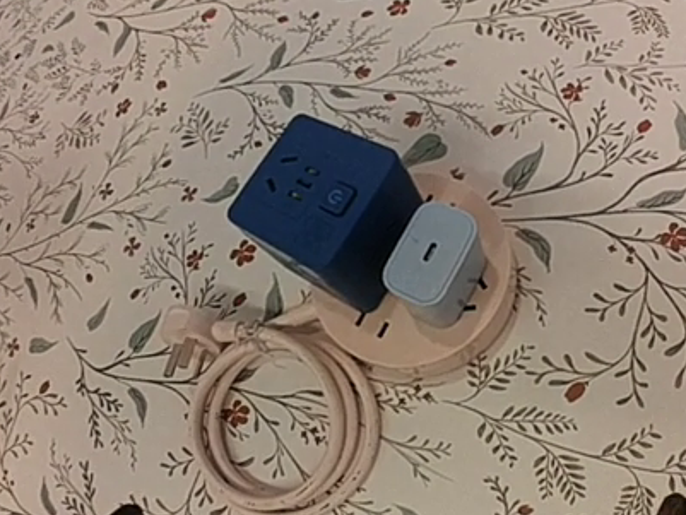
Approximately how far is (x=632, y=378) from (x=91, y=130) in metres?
0.436

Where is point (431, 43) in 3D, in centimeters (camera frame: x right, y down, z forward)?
(5.7, -13.9, 36.0)

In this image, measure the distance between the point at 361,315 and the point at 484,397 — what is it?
0.071m

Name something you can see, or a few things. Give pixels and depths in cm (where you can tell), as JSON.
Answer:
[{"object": "blue cube", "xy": [320, 211], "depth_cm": 23.5}, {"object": "flowered tablecloth", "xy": [666, 91], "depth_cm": 29.0}, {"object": "plug", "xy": [178, 343], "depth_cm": 30.7}, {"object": "coiled cream cable", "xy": [281, 425]}, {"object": "pale blue charger", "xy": [430, 262], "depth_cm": 22.8}]

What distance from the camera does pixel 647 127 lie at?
11.30 inches

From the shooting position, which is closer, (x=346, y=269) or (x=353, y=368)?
(x=346, y=269)

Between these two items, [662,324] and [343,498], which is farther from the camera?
[343,498]

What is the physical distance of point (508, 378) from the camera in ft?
0.882

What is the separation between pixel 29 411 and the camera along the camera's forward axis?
370 millimetres

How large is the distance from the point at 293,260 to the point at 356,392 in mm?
91

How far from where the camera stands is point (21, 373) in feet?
1.268

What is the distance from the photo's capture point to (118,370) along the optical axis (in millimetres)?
353

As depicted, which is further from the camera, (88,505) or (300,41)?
(300,41)

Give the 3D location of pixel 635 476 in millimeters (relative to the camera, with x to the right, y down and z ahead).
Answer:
(131, 101, 230)

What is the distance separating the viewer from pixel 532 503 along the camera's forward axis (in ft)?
0.796

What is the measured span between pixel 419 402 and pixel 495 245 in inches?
3.36

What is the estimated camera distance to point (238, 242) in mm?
354

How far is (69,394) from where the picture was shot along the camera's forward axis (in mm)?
362
